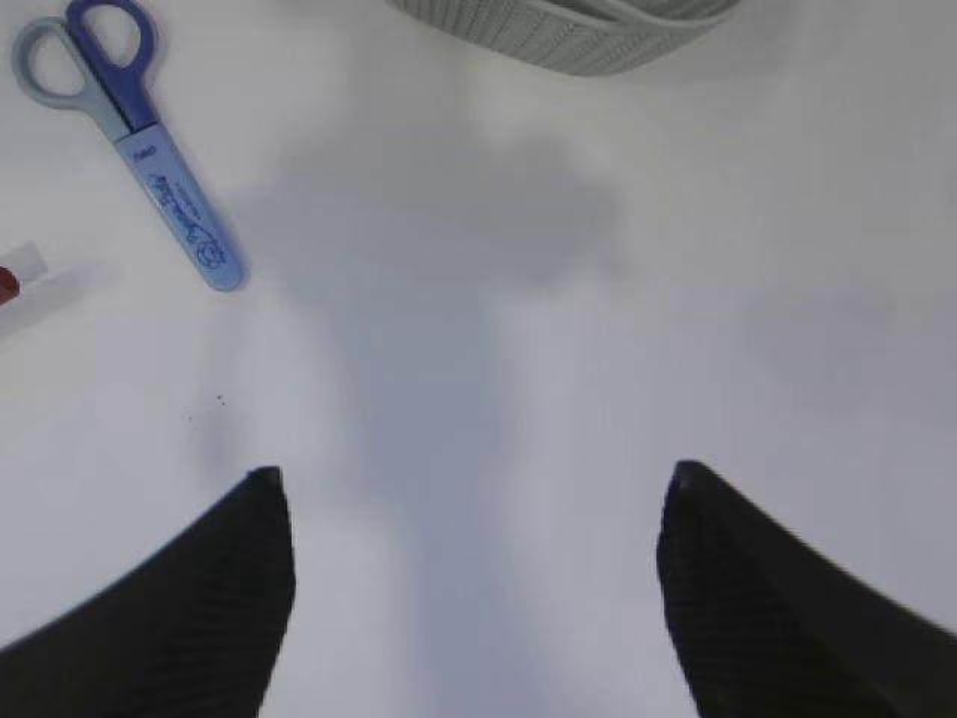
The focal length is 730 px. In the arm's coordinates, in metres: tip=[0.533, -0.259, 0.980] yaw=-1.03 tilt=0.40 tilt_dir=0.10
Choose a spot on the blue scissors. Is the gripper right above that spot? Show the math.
Blue scissors: at (133, 133)
Spot straight below the gripper: (386, 362)
Error right in the image ≈ -0.095 m
Error up in the image ≈ 0.091 m
Image right, in the arm's axes = (cos(yaw), sin(yaw)) = (cos(-1.03), sin(-1.03)) = (0.515, -0.857)
Image up, in the arm's axes = (-sin(yaw), cos(yaw)) = (0.857, 0.515)
Move = error right * image right + error up * image up = -0.095 * (0.515, -0.857) + 0.091 * (0.857, 0.515) = (0.029, 0.128) m
New position = tip + move = (0.533, -0.259) + (0.029, 0.128) = (0.562, -0.131) m
Length of the move = sqrt(0.029^2 + 0.128^2) = 0.131 m
Lined up (within 0.02 m)? 0.131 >= 0.02, so no
